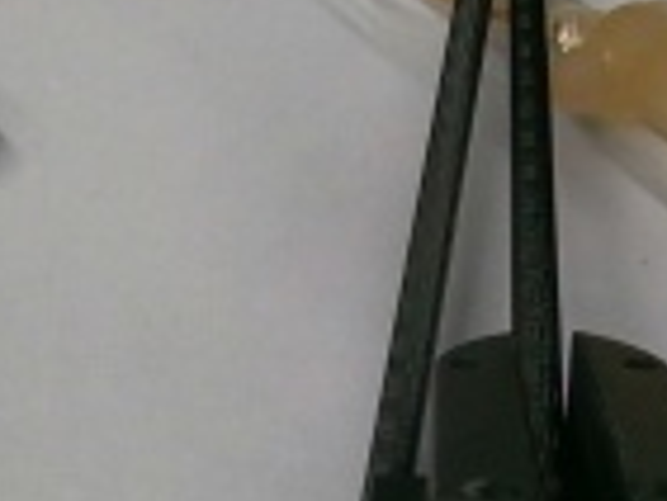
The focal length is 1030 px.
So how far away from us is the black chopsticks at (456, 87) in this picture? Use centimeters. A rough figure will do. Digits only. 13
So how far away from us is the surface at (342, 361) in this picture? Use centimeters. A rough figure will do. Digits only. 13
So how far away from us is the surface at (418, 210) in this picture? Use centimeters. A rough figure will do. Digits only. 13
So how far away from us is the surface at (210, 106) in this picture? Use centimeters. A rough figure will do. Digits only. 15
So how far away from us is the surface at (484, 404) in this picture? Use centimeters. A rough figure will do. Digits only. 9
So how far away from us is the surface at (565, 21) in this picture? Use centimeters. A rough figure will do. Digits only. 14
